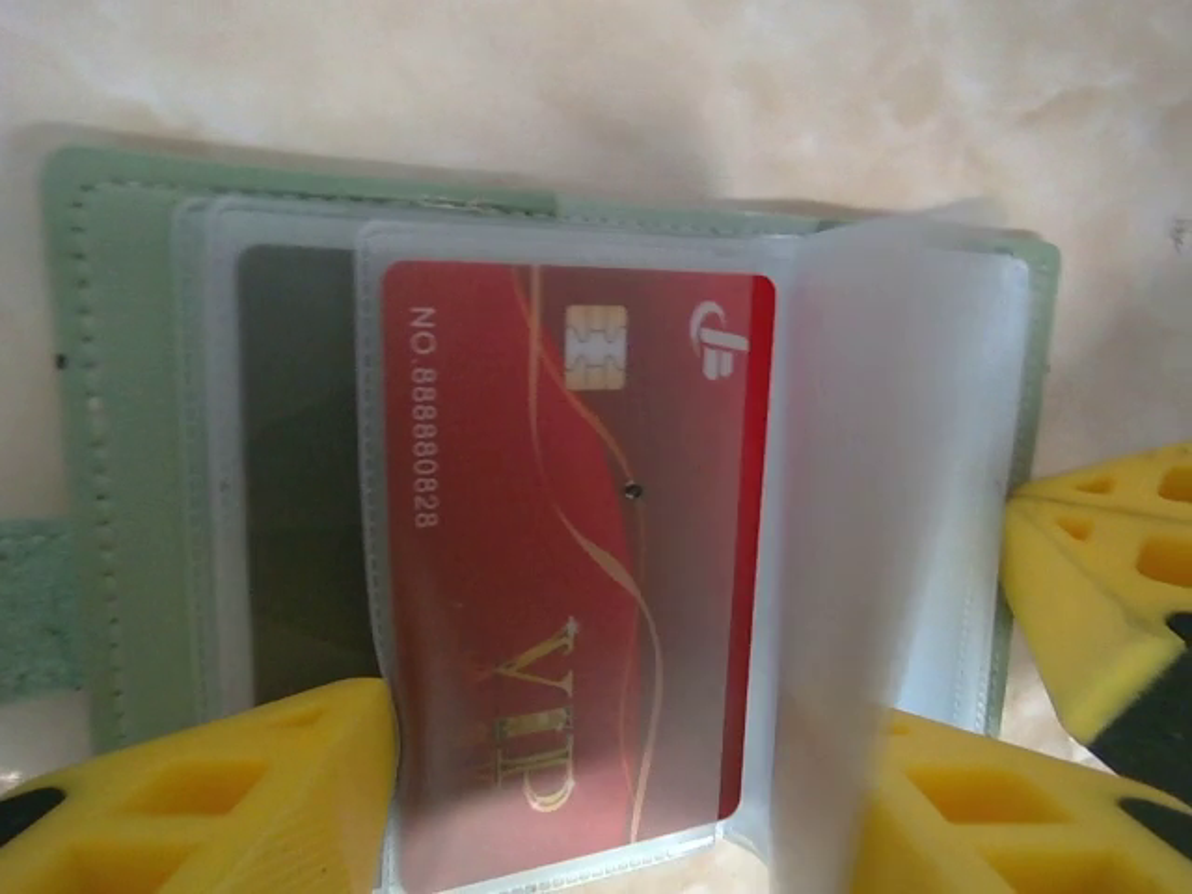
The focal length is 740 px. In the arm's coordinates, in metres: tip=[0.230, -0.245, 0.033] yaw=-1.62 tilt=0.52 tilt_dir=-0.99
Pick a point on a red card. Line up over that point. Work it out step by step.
Red card: pixel (580, 561)
Where the gripper would land: (571, 700)
Gap right in the picture ≈ 0.001 m
Gap up in the picture ≈ 0.019 m
Picture right, in the arm's axes = (cos(yaw), sin(yaw)) = (cos(-1.62), sin(-1.62)) = (-0.049, -0.999)
Picture up, in the arm's axes = (-sin(yaw), cos(yaw)) = (0.999, -0.049)
Move = gap right × picture right + gap up × picture up = 0.001 × (-0.049, -0.999) + 0.019 × (0.999, -0.049) = (0.019, -0.002) m
Goal = tip + move = (0.230, -0.245) + (0.019, -0.002) = (0.249, -0.247) m
Distance to move = √(0.019² + (-0.002)²) = 0.019 m
Lined up before the move (within 0.02 m)? 0.019 < 0.02, so yes
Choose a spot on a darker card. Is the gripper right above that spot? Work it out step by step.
Darker card: pixel (300, 485)
Where the gripper would land: (571, 700)
Gap right in the picture ≈ -0.033 m
Gap up in the picture ≈ 0.031 m
Picture right, in the arm's axes = (cos(yaw), sin(yaw)) = (cos(-1.62), sin(-1.62)) = (-0.049, -0.999)
Picture up, in the arm's axes = (-sin(yaw), cos(yaw)) = (0.999, -0.049)
Move = gap right × picture right + gap up × picture up = -0.033 × (-0.049, -0.999) + 0.031 × (0.999, -0.049) = (0.033, 0.031) m
Goal = tip + move = (0.230, -0.245) + (0.033, 0.031) = (0.263, -0.214) m
Distance to move = √(0.033² + 0.031²) = 0.045 m
Lined up (within 0.02 m)? 0.045 ≥ 0.02, so no
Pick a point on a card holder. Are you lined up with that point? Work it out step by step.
Card holder: pixel (112, 373)
Where the gripper would land: (571, 700)
Gap right in the picture ≈ -0.051 m
Gap up in the picture ≈ 0.045 m
Picture right, in the arm's axes = (cos(yaw), sin(yaw)) = (cos(-1.62), sin(-1.62)) = (-0.049, -0.999)
Picture up, in the arm's axes = (-sin(yaw), cos(yaw)) = (0.999, -0.049)
Move = gap right × picture right + gap up × picture up = -0.051 × (-0.049, -0.999) + 0.045 × (0.999, -0.049) = (0.047, 0.049) m
Goal = tip + move = (0.230, -0.245) + (0.047, 0.049) = (0.277, -0.196) m
Distance to move = √(0.047² + 0.049²) = 0.068 m
Lined up (within 0.02 m)? 0.068 ≥ 0.02, so no
